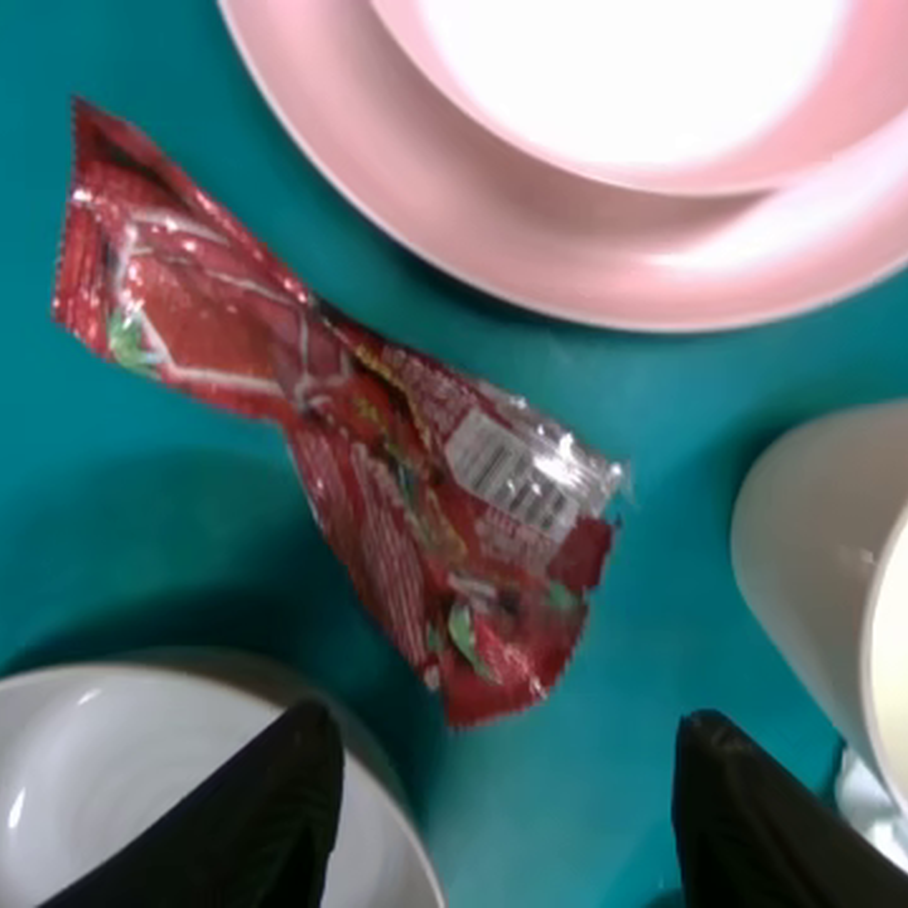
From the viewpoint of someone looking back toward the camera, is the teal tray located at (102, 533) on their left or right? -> right
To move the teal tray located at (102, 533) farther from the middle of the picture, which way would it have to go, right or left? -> left
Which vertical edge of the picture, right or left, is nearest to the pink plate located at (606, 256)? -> right
